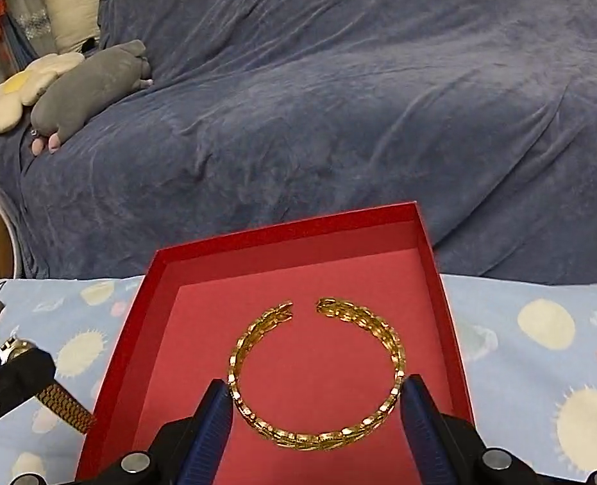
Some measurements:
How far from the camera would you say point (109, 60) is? ~105.5 centimetres.
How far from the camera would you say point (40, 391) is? ~13.5 centimetres.
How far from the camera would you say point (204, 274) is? ~37.2 centimetres.
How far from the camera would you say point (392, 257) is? ~33.6 centimetres.
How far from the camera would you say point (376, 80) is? ~69.5 centimetres.
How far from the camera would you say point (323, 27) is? ~92.1 centimetres.
